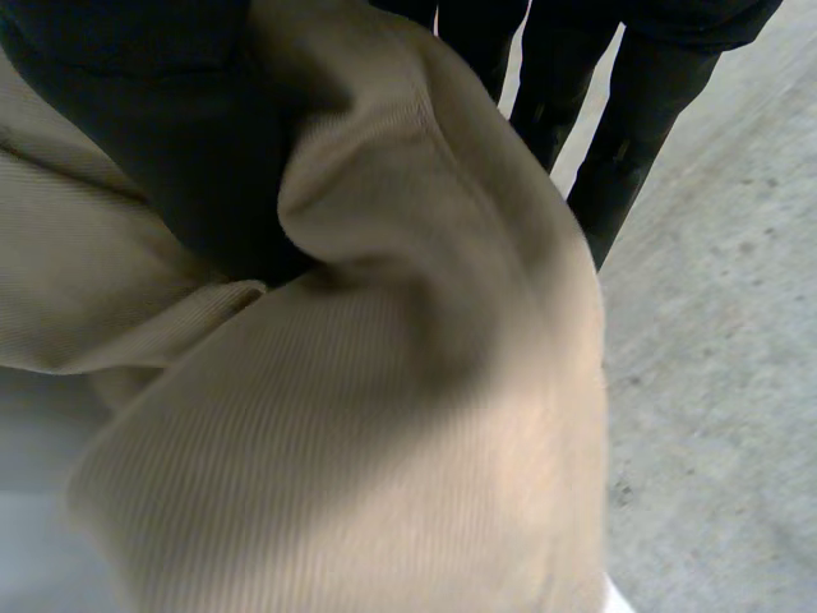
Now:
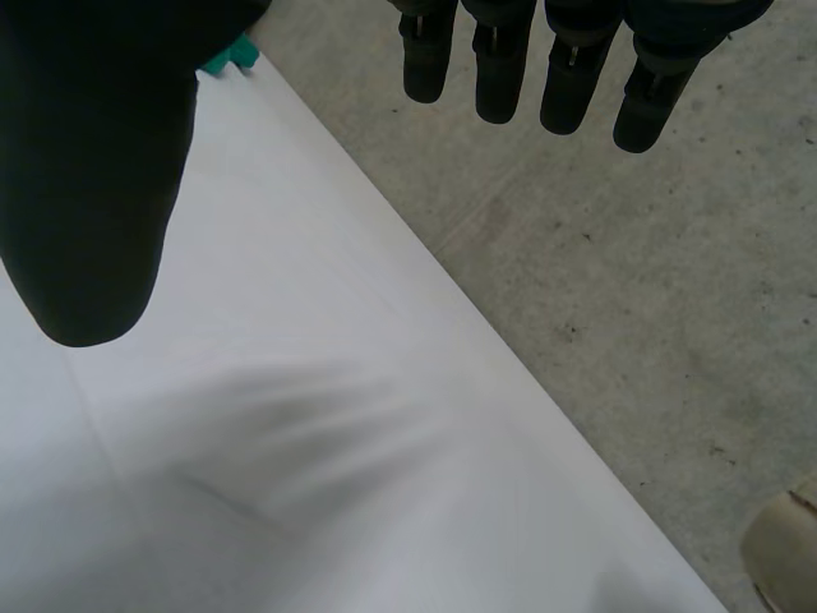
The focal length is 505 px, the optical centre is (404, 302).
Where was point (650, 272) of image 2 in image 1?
[714, 426]
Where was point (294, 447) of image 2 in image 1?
out of view
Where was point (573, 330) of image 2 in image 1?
[627, 490]
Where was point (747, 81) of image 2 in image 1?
[798, 226]
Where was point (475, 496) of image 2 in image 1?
out of view
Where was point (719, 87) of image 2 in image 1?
[768, 231]
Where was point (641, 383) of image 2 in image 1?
[717, 563]
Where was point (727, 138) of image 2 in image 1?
[784, 283]
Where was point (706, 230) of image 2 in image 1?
[774, 381]
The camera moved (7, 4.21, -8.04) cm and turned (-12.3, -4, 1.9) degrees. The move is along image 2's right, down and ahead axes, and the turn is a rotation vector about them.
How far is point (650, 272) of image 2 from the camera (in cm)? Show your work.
Match in image 1: (714, 426)
Lens distortion: small
Corrected for the turn = (714, 426) rotated by (12.3, 4, -1.9) degrees = (758, 307)
Parallax in x = 758 − 650 = 108 px
Pixels from centre = 758 − 404 = 354 px
Depth = (focal length × move right − pixels from centre × move ahead) / parallax = (505 × 7 − 354 × (-8.04)) / 108 = (3535 − (-2846.16)) / 108 = 6381.16 / 108 = 59.1 cm
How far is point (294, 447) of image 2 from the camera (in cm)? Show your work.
Match in image 1: out of view, so can't triangulate
Depth by eye ≈ 24.8 cm
